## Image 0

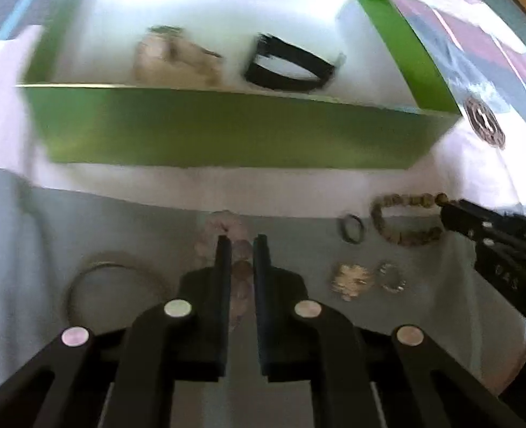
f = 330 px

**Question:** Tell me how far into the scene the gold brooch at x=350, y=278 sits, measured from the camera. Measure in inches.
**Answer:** 7.8 inches.

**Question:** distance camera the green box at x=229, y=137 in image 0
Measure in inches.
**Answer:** 7.1 inches.

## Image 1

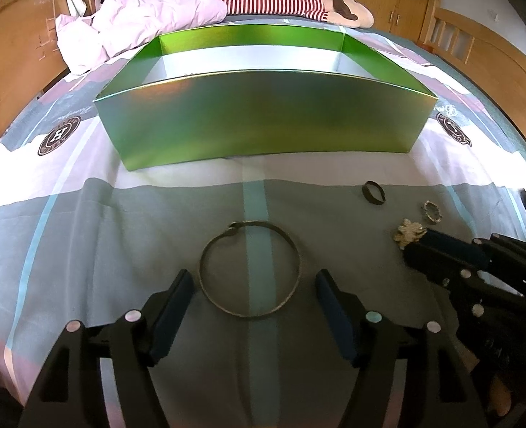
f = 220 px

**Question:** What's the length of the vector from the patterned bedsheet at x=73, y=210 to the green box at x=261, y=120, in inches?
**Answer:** 6.7 inches.

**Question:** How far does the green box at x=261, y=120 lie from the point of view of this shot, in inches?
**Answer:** 5.6 inches.

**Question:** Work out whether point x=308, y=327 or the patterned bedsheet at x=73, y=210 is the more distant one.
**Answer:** The patterned bedsheet at x=73, y=210.

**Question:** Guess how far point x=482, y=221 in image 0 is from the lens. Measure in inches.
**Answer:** 7.4 inches.

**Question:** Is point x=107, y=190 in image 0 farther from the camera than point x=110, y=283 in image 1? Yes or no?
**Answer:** Yes.

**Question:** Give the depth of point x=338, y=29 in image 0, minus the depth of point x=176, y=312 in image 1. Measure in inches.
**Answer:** 9.0 inches.

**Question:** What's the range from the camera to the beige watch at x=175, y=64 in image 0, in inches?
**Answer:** 7.6 inches.

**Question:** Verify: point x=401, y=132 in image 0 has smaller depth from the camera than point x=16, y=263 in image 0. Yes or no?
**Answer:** No.

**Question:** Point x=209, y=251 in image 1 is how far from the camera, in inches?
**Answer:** 5.0 inches.

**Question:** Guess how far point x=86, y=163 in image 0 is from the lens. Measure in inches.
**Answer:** 7.2 inches.

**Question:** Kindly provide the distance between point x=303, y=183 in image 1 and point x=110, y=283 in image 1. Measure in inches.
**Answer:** 5.9 inches.

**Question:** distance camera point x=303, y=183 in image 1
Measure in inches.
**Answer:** 6.3 inches.

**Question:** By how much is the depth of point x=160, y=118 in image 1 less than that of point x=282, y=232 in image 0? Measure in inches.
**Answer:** 3.2 inches.

